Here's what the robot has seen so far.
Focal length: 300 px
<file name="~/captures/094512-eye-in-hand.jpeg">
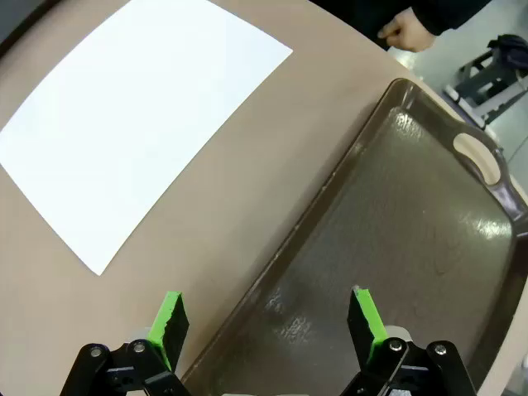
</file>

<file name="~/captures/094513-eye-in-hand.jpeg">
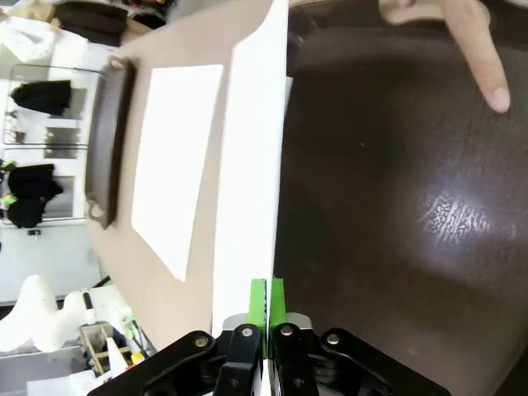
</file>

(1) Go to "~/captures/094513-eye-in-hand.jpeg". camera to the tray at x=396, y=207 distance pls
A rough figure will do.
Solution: 19 centimetres
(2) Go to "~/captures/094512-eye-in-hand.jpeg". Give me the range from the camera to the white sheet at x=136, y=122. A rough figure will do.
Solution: 26 centimetres
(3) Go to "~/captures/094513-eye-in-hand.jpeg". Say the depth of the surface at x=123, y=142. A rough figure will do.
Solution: 59 centimetres
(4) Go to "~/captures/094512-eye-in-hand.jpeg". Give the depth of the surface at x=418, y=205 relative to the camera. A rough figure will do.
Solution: 28 centimetres
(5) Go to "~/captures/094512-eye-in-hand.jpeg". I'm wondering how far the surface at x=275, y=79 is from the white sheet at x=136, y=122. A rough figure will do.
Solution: 14 centimetres
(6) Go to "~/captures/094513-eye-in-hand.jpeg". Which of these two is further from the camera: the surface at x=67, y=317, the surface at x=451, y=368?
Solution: the surface at x=67, y=317
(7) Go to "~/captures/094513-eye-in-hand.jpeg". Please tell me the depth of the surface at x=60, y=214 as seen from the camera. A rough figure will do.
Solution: 383 centimetres
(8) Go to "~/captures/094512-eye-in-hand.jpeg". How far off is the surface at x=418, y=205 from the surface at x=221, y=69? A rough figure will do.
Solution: 24 centimetres
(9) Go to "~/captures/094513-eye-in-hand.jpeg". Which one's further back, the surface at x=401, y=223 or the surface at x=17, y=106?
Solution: the surface at x=17, y=106
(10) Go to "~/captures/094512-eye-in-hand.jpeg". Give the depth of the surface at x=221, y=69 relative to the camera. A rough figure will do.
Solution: 28 centimetres
